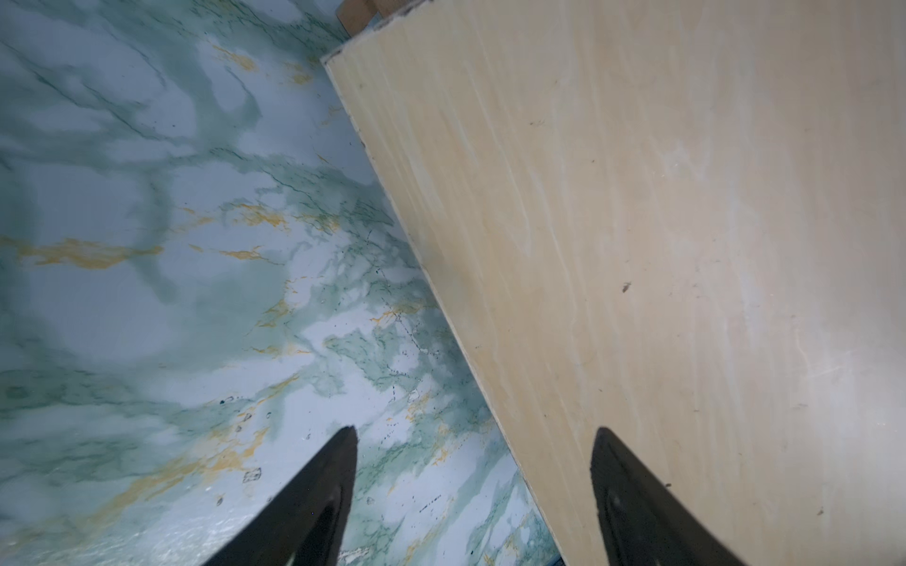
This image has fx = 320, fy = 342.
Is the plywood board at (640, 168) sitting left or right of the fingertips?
Right, no doubt.
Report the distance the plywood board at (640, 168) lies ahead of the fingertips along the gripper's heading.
I'd say 0.069 meters.
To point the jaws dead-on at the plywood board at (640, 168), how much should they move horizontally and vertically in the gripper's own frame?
Move 0.069 meters to the right and 0.063 meters up.
